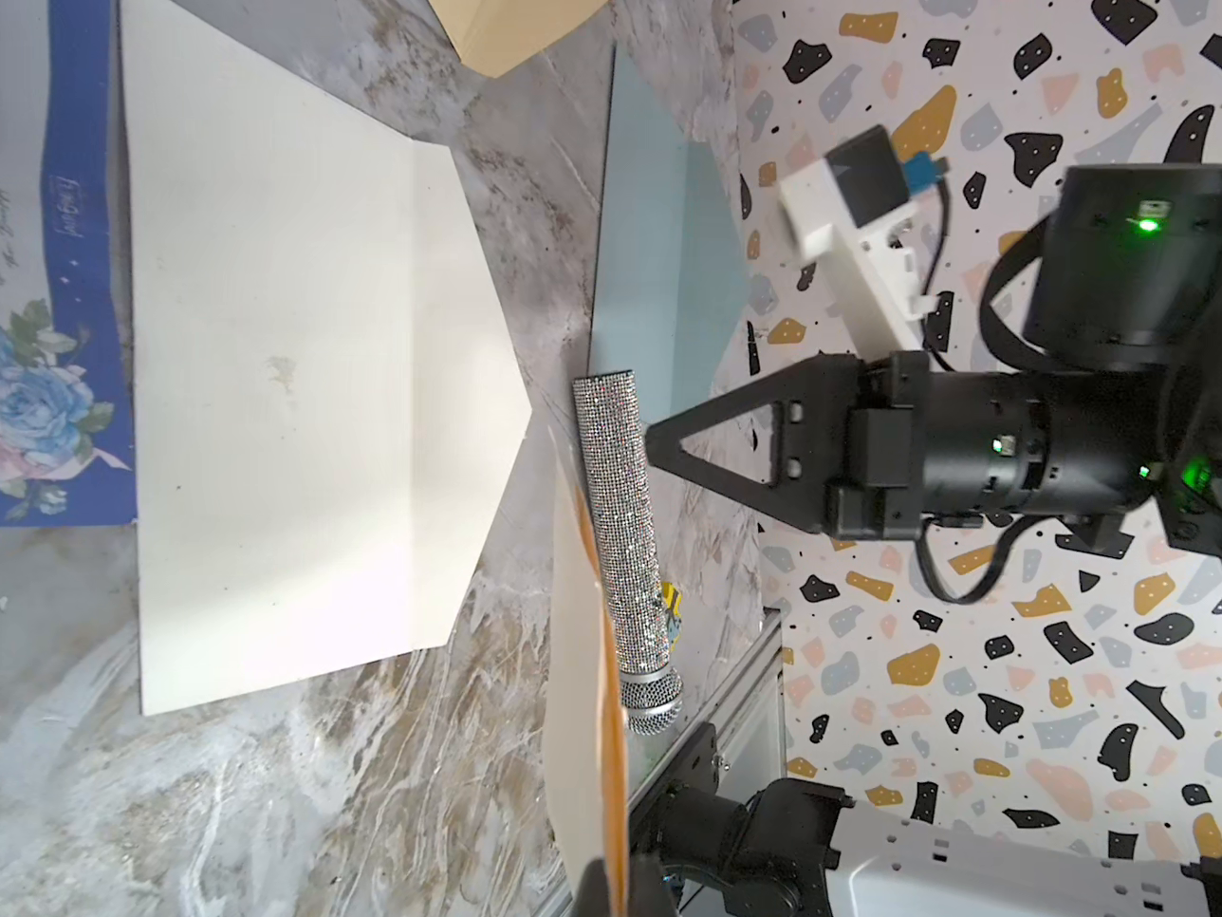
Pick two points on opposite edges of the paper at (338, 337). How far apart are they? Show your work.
Real size ≈ 16.7 cm
Opposite edges: (135, 344), (506, 333)
Size in the image = √((506 - 135)² + (344 - 333)²) = 371 px
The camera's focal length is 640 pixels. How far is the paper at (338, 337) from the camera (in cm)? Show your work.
Depth = focal length · real size / size in the image = 640 · 16.7 / 371 = 28.8 cm
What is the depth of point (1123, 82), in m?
0.498
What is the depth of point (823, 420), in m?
0.250
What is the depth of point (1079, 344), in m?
0.237
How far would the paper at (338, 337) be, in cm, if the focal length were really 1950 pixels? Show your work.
Depth = focal length · real size / size in the image = 1950 · 16.7 / 371 = 87.8 cm
